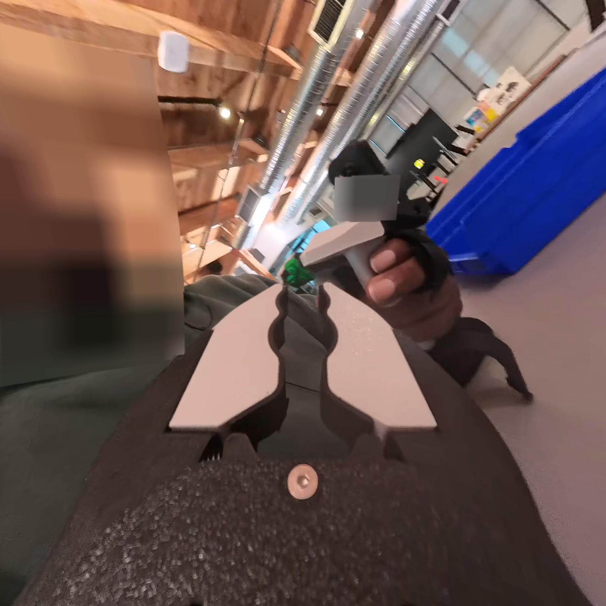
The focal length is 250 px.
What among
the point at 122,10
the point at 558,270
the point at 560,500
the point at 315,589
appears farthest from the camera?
the point at 122,10

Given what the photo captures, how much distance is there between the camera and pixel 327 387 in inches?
2.87

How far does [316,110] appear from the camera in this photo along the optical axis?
11.522ft

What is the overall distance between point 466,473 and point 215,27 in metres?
3.924

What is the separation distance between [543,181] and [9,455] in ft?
1.893

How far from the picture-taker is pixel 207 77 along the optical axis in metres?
2.922

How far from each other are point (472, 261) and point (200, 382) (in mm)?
403

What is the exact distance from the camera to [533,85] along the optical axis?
76.43 inches

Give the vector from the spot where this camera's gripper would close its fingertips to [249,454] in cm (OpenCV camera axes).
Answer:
(-1.2, 4.2, -8.7)

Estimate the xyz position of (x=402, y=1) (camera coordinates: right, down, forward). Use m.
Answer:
(1.557, -4.701, 3.963)

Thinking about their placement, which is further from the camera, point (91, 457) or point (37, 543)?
point (91, 457)

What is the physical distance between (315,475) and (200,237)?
17.790 feet

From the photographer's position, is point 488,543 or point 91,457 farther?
point 91,457

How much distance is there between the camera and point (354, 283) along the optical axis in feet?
0.662

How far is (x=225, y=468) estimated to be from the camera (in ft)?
0.169

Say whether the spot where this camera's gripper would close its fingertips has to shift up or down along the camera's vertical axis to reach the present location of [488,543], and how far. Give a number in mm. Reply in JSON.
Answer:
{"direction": "down", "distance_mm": 48}

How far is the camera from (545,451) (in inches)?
6.29

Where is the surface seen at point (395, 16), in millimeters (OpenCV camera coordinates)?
(1480, -4598, 4077)

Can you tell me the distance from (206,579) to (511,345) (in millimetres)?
300

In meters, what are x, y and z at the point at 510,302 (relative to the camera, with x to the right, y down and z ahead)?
(0.241, 0.000, 0.294)

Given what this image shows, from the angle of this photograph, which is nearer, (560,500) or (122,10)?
(560,500)

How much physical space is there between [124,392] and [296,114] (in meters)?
4.107

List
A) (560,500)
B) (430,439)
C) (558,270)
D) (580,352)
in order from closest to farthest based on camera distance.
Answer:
(430,439) < (560,500) < (580,352) < (558,270)

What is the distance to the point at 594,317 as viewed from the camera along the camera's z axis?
0.659 feet

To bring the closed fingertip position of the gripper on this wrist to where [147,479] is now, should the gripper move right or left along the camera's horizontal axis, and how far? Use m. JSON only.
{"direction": "left", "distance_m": 0.033}

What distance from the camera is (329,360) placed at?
8.2cm

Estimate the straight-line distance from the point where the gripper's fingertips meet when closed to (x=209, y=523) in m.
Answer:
0.112
